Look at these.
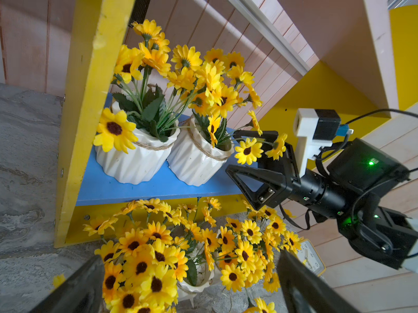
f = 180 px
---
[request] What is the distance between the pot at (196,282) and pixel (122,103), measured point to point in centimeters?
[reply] 27.0 centimetres
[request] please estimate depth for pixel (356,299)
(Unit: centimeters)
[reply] 65.1 centimetres
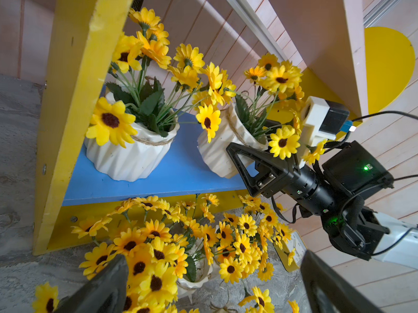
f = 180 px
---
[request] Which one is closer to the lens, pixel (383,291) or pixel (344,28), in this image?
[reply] Pixel (344,28)
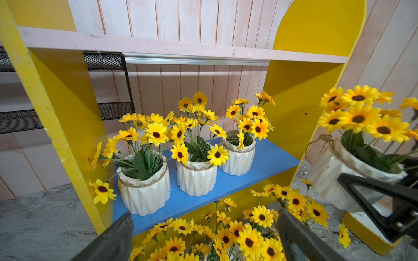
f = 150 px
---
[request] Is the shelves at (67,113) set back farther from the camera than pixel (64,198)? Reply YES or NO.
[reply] NO
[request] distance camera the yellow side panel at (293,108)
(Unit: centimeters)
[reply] 42.0 centimetres
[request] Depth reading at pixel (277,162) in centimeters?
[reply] 42.1 centimetres
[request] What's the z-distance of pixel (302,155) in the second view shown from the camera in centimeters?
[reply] 22.2 centimetres
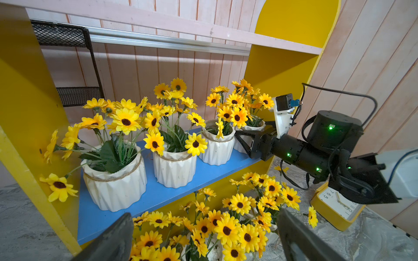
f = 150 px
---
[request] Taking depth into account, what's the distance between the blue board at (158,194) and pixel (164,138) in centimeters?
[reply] 10.2 centimetres
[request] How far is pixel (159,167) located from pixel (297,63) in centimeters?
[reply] 38.8 centimetres
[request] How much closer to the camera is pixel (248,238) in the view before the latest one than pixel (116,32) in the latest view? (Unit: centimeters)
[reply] 15.9 centimetres
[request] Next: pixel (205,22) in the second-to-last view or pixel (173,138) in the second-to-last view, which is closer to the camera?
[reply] Pixel (173,138) in the second-to-last view
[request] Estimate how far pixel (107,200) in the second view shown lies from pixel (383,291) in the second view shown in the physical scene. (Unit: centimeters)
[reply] 89.1 centimetres
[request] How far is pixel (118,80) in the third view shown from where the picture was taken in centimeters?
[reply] 44.3 centimetres
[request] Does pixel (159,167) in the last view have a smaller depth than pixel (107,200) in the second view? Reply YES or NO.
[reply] NO
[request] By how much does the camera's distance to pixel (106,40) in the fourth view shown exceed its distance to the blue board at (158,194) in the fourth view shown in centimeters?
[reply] 9.3 centimetres
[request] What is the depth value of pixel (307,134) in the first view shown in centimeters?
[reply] 23.9 centimetres
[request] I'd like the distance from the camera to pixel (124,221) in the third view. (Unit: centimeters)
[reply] 7.9 centimetres
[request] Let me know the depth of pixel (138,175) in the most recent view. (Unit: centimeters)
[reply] 24.8 centimetres
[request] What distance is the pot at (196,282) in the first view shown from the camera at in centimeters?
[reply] 27.6 centimetres
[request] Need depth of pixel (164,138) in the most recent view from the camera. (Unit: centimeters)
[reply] 29.0 centimetres
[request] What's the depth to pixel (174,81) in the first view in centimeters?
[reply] 18.4 centimetres
